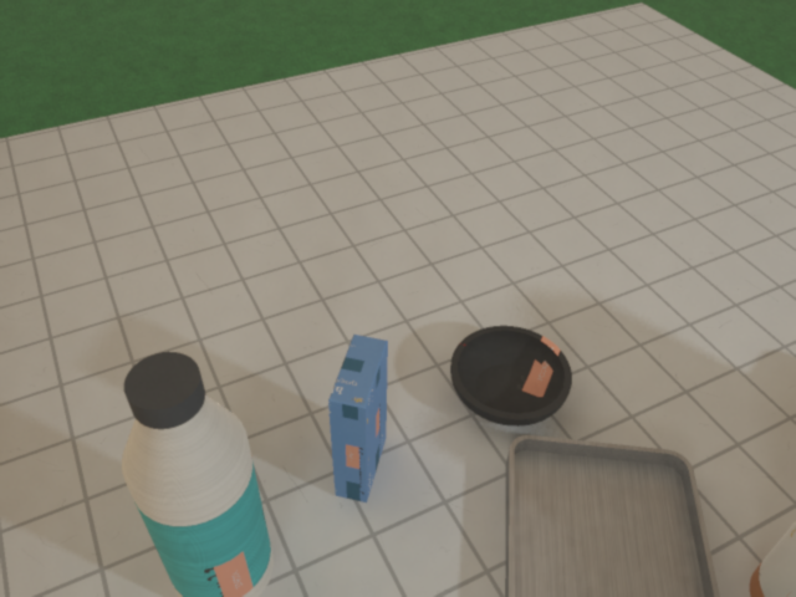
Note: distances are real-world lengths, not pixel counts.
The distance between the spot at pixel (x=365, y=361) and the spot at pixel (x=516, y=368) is 16.0 cm.
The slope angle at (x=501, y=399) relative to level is 0°.
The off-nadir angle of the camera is 45°.
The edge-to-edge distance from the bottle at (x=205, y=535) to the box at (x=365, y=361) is 4.7 cm.
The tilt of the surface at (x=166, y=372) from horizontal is 0°.
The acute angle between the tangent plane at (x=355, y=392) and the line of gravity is 90°.
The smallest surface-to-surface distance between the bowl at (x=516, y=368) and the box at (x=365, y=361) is 5.2 cm.
